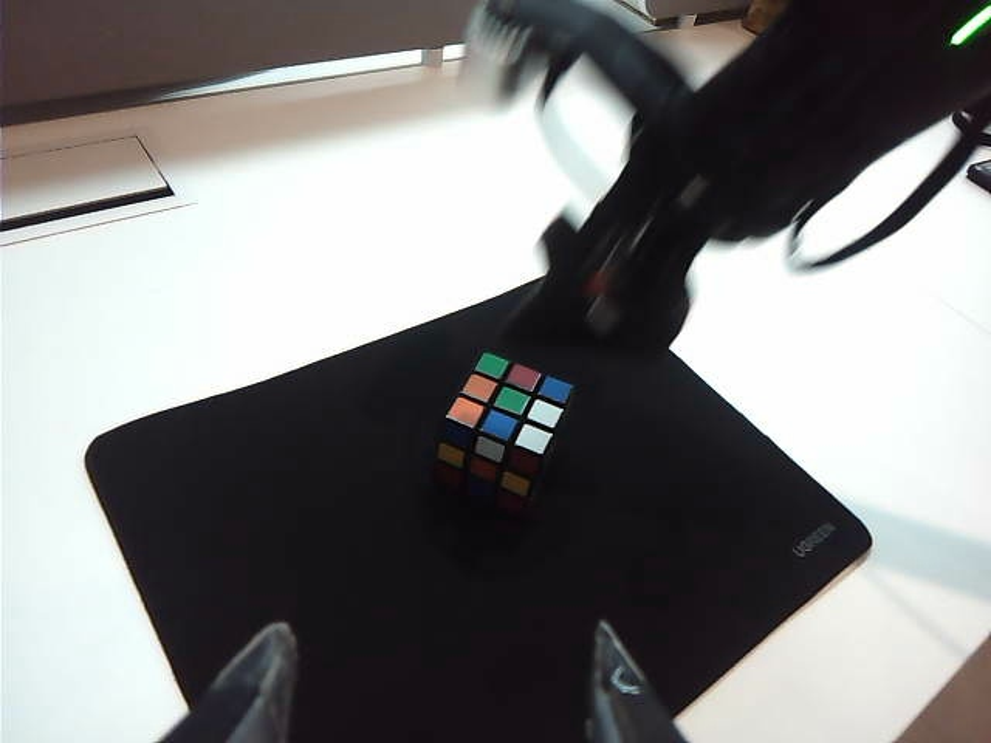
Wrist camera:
To get my fingers lined up with the cube, which way and how far do I move sideways, in millimetres? Just the number. Positive means left. -4
Could you estimate how far the cube is from the camera, in millimetres? Just the number. 369
